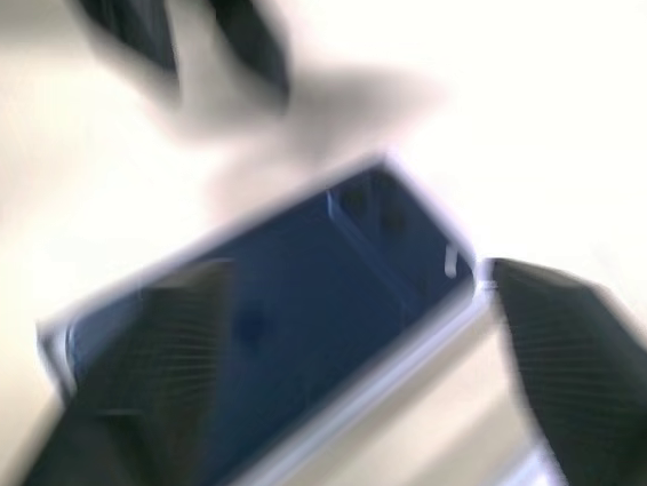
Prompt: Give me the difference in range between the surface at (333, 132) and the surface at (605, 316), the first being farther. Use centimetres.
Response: 18.9

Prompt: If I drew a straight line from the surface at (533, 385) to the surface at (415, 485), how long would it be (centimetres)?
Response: 11.5

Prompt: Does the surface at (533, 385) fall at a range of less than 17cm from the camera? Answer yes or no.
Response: Yes.

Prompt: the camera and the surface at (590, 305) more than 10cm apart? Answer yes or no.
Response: No.

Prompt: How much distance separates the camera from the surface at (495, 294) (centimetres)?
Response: 10.0

